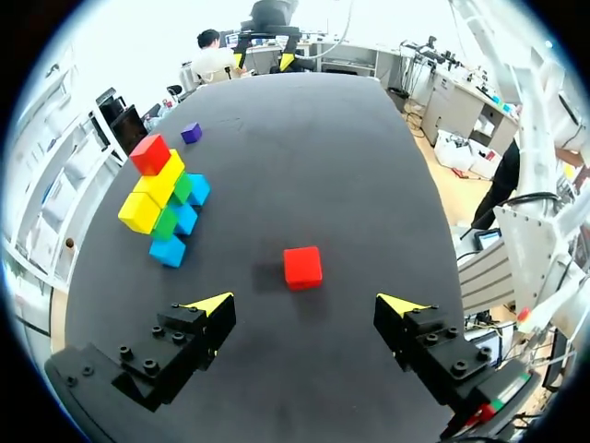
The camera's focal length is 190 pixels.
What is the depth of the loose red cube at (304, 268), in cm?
15.9
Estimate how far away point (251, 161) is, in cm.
28.0
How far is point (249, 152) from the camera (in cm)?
29.1
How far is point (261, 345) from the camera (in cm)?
15.4
